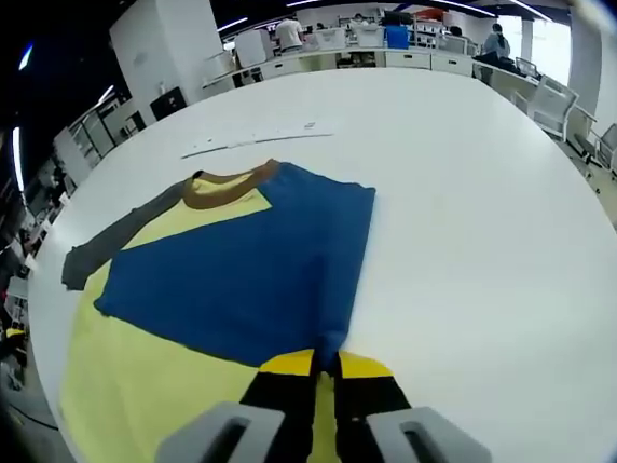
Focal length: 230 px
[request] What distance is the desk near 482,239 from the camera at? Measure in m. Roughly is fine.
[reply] Approx. 0.14 m
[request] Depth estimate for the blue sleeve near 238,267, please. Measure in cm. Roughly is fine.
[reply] Approx. 16 cm
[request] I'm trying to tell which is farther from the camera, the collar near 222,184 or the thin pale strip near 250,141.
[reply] The thin pale strip
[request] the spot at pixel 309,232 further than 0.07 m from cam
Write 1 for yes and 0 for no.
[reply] 1
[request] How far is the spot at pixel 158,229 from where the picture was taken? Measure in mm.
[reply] Approx. 233 mm
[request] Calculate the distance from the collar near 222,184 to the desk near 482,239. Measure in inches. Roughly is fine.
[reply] Approx. 11 in
